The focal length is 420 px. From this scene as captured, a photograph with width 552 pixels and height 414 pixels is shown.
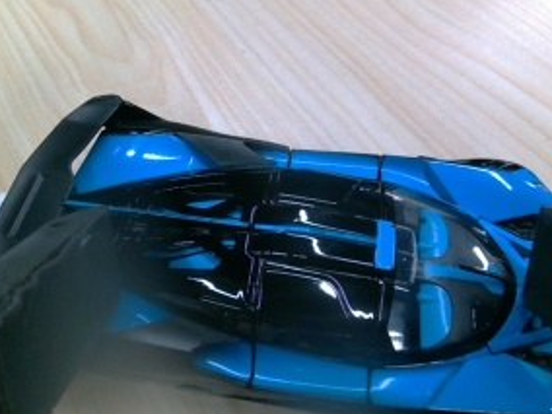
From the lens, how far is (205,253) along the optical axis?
0.311ft

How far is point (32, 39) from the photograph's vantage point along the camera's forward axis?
0.601ft

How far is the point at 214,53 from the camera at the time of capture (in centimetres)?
17.3

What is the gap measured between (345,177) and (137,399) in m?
0.077

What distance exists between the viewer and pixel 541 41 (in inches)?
6.61

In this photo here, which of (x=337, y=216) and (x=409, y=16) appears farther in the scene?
(x=409, y=16)

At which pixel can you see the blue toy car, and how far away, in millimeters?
(308, 276), 88 millimeters

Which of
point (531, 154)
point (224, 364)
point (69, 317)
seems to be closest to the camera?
point (69, 317)

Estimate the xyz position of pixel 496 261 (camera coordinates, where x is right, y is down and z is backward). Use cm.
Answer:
(5.2, 1.3, -9.9)

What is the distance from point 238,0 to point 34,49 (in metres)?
0.091

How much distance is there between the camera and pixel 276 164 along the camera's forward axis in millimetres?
111

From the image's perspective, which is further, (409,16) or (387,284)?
(409,16)

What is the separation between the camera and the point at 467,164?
110mm

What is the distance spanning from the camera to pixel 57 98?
6.47 inches

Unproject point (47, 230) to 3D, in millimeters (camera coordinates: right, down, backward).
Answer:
(-38, 4, -71)

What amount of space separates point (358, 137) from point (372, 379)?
0.086 m

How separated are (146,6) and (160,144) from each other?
111 mm

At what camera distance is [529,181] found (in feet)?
0.352
